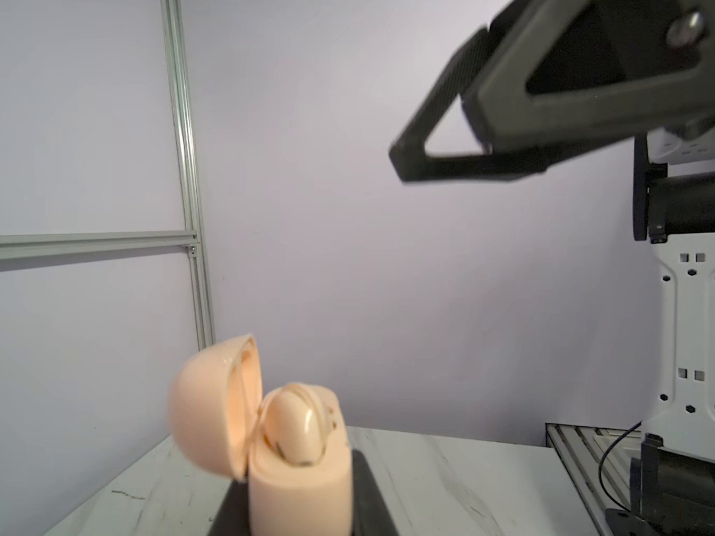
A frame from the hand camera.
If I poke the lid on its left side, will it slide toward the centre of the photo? yes
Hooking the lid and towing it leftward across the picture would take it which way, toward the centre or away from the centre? away from the centre
